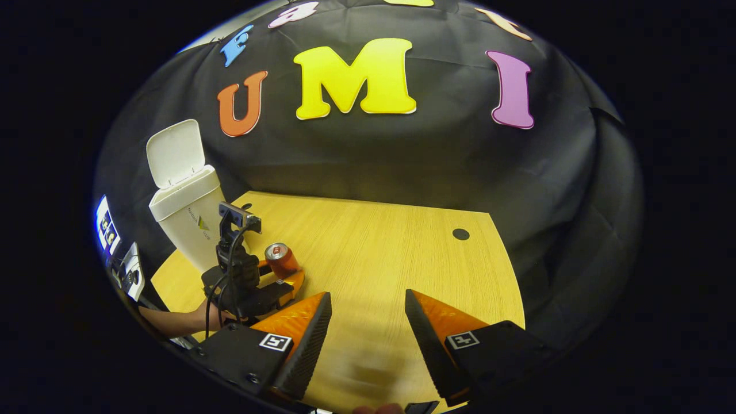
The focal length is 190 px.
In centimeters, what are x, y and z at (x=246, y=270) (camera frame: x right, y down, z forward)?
(-17.1, 9.1, 20.4)

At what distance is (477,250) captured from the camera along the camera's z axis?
0.432 metres

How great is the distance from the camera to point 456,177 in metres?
0.513

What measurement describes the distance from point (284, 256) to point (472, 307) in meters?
0.396

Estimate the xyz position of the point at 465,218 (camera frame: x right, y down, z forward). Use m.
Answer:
(0.327, 0.019, 0.564)

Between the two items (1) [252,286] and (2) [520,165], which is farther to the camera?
(2) [520,165]

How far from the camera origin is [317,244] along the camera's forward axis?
488mm

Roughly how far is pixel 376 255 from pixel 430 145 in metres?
0.366

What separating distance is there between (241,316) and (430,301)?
23.7 centimetres

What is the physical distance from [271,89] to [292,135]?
0.739ft

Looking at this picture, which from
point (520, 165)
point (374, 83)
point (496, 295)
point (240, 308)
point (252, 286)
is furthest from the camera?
point (520, 165)

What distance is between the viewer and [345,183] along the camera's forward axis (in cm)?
61.9

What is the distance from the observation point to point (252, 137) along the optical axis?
0.537 m

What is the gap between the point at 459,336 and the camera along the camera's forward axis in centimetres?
6.6

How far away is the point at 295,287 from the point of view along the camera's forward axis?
0.965ft

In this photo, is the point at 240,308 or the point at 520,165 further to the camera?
the point at 520,165

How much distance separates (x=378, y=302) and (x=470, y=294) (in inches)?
7.98

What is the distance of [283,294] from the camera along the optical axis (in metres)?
0.247

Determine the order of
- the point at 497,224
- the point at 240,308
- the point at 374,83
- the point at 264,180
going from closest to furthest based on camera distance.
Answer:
the point at 240,308
the point at 374,83
the point at 497,224
the point at 264,180

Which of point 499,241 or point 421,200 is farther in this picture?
point 421,200

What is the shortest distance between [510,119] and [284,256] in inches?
26.80

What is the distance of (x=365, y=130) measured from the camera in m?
0.469

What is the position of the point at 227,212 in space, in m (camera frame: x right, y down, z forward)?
(-0.210, -0.001, 0.215)
